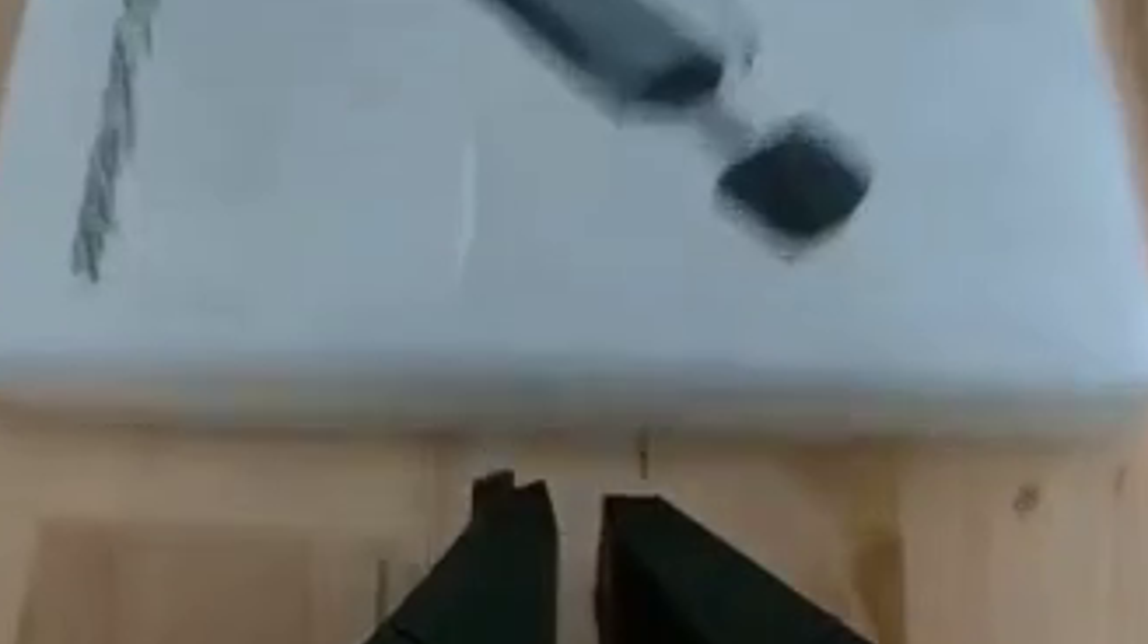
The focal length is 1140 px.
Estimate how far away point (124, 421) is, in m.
0.118
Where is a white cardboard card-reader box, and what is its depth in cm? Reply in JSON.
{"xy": [565, 113], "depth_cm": 12.0}
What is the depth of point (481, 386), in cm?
11.1
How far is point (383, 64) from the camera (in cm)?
12.2
